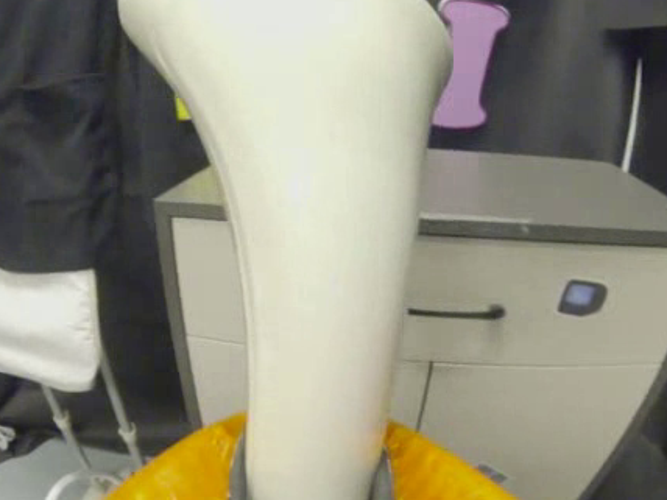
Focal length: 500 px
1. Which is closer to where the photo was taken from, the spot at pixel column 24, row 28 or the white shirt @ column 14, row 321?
spot at pixel column 24, row 28
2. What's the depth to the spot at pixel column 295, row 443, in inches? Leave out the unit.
4.3
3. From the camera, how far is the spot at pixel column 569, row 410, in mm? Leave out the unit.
489
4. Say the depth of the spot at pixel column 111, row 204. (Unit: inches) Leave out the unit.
21.4
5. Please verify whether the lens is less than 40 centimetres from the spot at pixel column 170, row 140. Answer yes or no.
no
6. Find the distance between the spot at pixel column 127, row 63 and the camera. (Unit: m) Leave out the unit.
0.512
